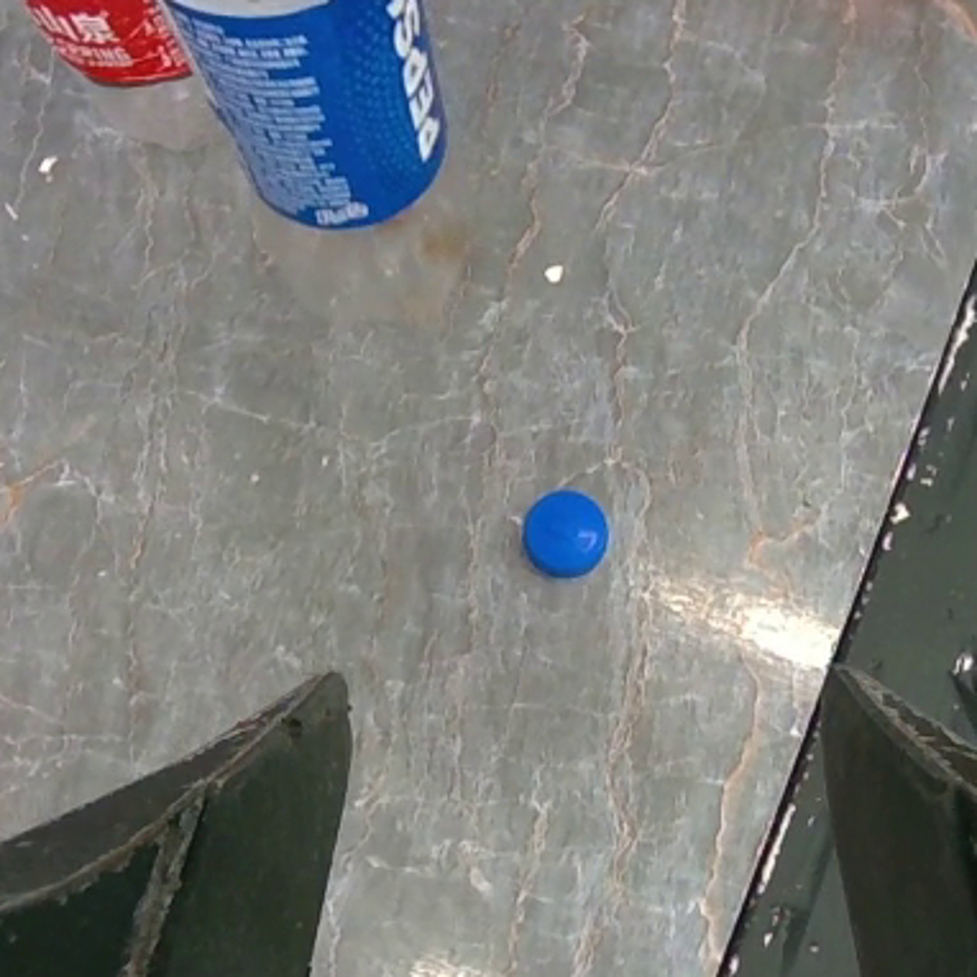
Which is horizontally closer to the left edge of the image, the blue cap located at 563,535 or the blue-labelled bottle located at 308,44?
the blue-labelled bottle
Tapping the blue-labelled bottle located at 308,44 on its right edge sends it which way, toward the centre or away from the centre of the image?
away from the centre
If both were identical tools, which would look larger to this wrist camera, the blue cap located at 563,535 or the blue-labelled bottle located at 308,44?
the blue-labelled bottle
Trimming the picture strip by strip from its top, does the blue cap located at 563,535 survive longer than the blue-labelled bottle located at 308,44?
yes
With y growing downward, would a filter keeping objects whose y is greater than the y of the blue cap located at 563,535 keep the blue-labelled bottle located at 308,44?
no
